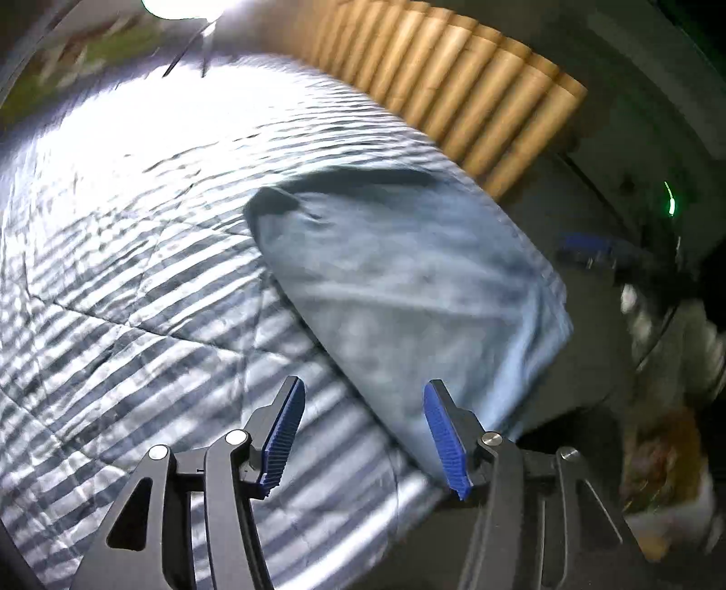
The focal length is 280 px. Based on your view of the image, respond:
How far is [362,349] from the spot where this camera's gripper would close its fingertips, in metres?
0.074

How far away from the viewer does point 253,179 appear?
0.845 feet

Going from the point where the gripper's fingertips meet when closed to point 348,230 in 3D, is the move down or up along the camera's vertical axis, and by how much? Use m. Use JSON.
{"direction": "up", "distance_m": 0.103}

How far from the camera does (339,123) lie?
370 mm

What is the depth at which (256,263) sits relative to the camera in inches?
8.49

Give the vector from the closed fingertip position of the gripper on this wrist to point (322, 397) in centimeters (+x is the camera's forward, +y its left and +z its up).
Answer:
(5.0, 2.8, -2.8)

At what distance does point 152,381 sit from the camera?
144mm

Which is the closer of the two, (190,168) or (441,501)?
(441,501)

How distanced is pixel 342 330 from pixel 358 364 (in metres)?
0.028

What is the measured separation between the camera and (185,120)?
0.910 ft

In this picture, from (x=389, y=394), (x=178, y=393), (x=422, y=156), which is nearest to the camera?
(x=178, y=393)

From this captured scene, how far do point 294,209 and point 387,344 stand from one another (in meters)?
0.145

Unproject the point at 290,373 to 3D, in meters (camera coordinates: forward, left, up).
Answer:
(0.183, 0.050, -0.046)

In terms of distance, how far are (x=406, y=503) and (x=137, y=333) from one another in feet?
0.755

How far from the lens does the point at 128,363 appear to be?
0.465 feet

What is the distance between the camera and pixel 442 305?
23.9cm

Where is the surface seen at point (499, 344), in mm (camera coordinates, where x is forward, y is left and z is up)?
(246, -131, -38)

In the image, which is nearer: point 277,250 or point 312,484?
point 312,484

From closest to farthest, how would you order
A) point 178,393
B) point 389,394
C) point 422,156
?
point 178,393 < point 389,394 < point 422,156

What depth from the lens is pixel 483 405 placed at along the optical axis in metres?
0.213

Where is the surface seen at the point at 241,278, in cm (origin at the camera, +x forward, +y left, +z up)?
(20.5, 9.6, 2.1)

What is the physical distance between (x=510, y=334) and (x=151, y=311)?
12.72 inches

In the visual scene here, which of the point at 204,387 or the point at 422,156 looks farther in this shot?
the point at 422,156

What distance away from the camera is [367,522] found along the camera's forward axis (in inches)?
5.80

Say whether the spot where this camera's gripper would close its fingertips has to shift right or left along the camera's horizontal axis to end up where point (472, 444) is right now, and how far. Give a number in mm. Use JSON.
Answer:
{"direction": "right", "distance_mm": 33}

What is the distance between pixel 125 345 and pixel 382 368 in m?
0.196

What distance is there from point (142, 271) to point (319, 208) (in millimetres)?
170
